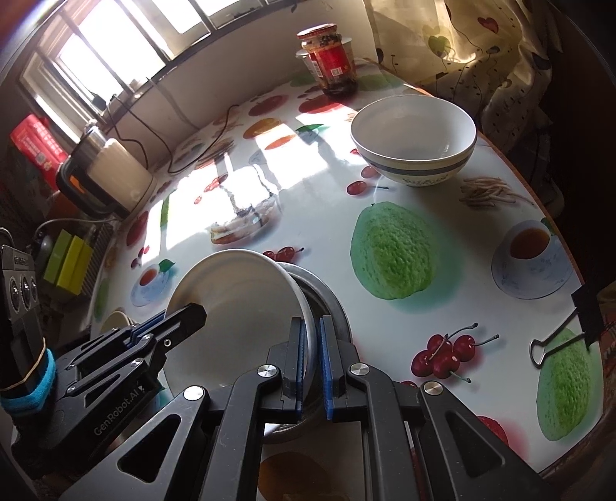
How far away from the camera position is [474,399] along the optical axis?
110 millimetres

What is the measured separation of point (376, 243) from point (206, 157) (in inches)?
15.18

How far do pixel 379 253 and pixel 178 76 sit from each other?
0.640 metres

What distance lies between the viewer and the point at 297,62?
17.09 inches

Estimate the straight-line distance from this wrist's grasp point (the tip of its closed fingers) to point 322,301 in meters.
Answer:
0.018

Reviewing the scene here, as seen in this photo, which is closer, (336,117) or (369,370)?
(369,370)

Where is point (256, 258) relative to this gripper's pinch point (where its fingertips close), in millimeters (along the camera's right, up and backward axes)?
(-31, 38, -4)

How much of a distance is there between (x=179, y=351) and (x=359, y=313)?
0.136m

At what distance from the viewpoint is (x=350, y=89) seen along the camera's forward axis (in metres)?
0.319

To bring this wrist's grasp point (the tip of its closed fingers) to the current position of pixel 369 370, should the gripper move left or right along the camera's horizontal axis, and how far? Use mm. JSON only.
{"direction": "right", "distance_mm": 21}

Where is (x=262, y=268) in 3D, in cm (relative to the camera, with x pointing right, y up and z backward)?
(-2.7, -0.4, -13.9)

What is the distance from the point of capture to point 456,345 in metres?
0.133

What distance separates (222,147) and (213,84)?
248mm

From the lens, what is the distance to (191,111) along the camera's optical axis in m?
0.490

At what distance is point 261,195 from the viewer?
27.5 centimetres

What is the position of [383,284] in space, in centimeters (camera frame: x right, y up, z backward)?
(5.8, -1.8, -17.4)

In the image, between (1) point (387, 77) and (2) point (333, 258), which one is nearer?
(2) point (333, 258)

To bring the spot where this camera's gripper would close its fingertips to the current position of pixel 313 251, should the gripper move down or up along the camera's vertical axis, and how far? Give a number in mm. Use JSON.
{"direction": "up", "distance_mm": 46}

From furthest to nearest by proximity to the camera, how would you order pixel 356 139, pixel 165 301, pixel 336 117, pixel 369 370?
pixel 336 117 > pixel 165 301 > pixel 356 139 > pixel 369 370

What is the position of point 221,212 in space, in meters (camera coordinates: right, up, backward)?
(-0.113, 0.064, -0.292)

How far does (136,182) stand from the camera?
16.43 inches

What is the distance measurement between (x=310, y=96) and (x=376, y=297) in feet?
1.317

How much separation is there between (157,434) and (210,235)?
26.4 centimetres

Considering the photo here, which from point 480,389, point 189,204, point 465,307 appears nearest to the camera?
point 480,389

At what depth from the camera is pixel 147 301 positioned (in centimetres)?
28.0

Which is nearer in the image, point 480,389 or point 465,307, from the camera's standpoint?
point 480,389

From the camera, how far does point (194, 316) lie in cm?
14.2
